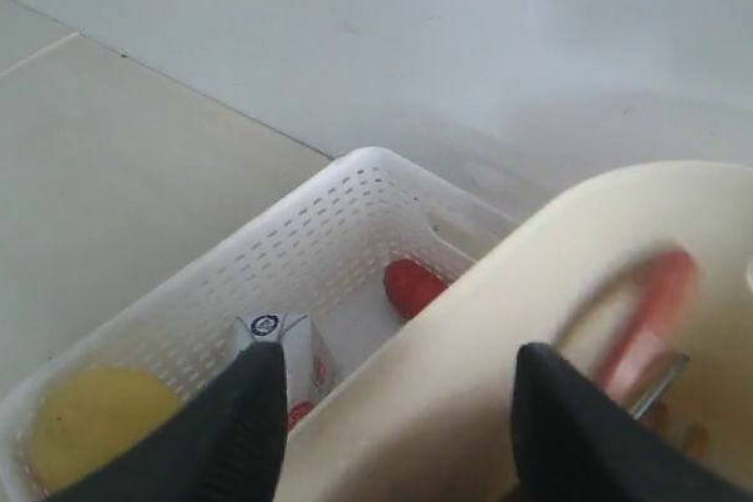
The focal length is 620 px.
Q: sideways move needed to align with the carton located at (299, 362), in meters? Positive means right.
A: -0.047
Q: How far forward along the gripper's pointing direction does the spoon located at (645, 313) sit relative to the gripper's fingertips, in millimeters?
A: 110
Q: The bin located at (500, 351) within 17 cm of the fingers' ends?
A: yep
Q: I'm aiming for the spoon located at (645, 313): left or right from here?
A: right
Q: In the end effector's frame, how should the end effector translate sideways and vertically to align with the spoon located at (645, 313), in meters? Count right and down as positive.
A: 0.096, 0.047
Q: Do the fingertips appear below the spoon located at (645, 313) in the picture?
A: yep
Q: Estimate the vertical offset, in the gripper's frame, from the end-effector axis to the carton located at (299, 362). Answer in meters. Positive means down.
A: 0.100
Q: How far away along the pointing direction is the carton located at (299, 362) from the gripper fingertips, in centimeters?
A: 15.7
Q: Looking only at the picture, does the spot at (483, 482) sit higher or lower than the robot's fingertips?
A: lower
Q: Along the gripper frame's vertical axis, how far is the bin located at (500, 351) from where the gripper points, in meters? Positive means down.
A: 0.046
